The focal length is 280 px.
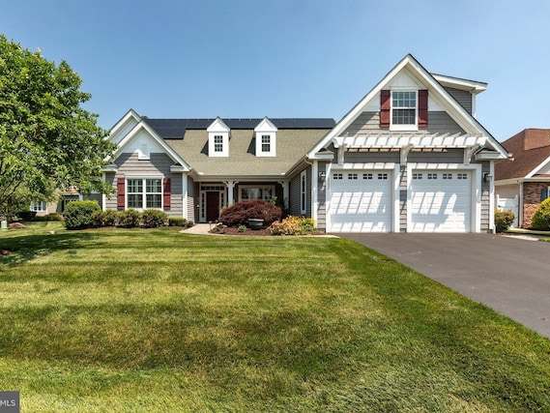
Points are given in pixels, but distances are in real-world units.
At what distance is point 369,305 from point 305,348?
1.47m

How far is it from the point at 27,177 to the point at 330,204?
9.80m

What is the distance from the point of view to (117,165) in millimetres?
14286

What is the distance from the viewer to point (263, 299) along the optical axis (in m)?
4.22

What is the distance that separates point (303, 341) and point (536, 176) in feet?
67.2

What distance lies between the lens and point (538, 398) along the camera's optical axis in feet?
7.43

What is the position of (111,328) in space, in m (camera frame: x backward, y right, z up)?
(-3.33, -1.98, -1.47)

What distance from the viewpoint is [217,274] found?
5.46m

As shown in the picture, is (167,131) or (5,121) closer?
(5,121)

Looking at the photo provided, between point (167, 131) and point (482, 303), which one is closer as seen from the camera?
point (482, 303)

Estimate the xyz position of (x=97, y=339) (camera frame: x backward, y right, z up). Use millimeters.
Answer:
(-3085, -2002, -1498)

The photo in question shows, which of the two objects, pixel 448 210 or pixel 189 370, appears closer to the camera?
pixel 189 370

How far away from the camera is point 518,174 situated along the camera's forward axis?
58.0 feet

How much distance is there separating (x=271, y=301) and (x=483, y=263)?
5.27m

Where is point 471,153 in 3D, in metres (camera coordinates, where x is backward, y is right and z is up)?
(-12.13, 8.10, 2.20)

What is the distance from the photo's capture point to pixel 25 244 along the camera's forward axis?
849 centimetres

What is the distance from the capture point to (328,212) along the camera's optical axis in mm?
11940

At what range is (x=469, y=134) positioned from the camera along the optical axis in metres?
12.0

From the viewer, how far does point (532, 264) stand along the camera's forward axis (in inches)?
256

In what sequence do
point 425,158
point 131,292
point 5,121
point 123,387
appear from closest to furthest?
point 123,387
point 131,292
point 5,121
point 425,158

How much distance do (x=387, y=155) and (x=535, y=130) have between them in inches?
973

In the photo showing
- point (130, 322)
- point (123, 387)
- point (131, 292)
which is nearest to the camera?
point (123, 387)

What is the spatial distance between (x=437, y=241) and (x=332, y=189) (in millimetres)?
4253
